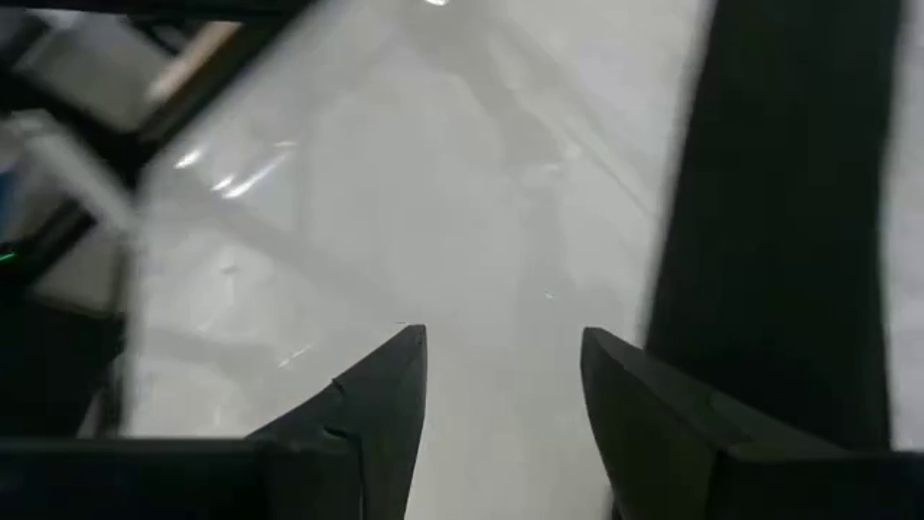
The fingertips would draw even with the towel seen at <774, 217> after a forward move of 5.2 centimetres.
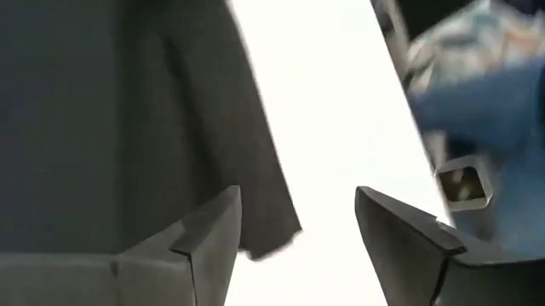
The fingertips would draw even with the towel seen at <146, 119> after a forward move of 7.1 centimetres.
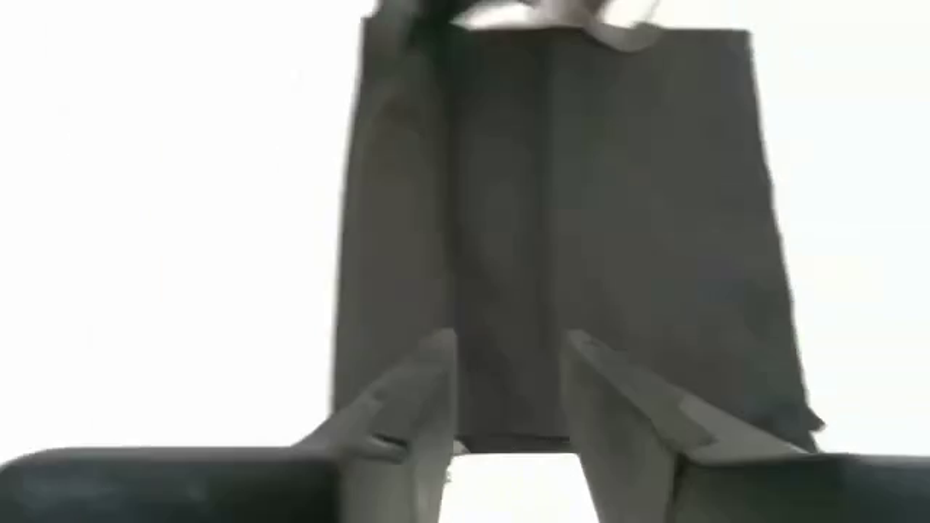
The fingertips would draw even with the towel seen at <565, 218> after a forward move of 12.8 centimetres.
